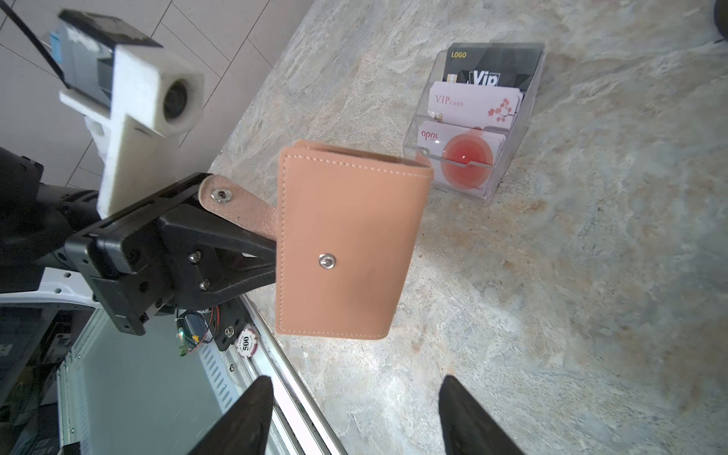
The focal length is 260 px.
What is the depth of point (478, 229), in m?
0.283
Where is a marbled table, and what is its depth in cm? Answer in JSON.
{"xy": [590, 276], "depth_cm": 22.8}
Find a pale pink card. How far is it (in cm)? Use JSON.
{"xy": [473, 104], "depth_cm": 26.1}
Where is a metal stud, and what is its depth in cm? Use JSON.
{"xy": [326, 261], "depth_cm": 13.7}
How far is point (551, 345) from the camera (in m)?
0.229
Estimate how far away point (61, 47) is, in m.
0.115
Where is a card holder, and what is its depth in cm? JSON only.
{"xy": [347, 244], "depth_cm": 13.4}
